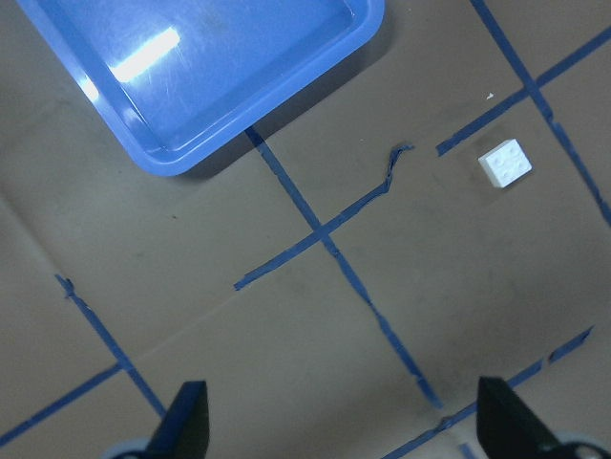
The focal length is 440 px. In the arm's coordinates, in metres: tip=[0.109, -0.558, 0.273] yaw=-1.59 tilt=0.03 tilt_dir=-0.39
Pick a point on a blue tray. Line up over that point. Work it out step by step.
Blue tray: at (179, 74)
Where the gripper would land: (318, 269)
Offset right in the picture ~ -0.128 m
Offset up in the picture ~ 0.189 m
Picture right, in the arm's axes = (cos(yaw), sin(yaw)) = (cos(-1.59), sin(-1.59)) = (-0.019, -1.000)
Picture up, in the arm's axes = (-sin(yaw), cos(yaw)) = (1.000, -0.019)
Move = offset right * picture right + offset up * picture up = -0.128 * (-0.019, -1.000) + 0.189 * (1.000, -0.019) = (0.191, 0.124) m
Target = tip + move = (0.109, -0.558) + (0.191, 0.124) = (0.300, -0.434) m
Length of the move = sqrt(0.191**2 + 0.124**2) = 0.228 m
Lined up to begin with (within 0.02 m)? 0.228 >= 0.02, so no
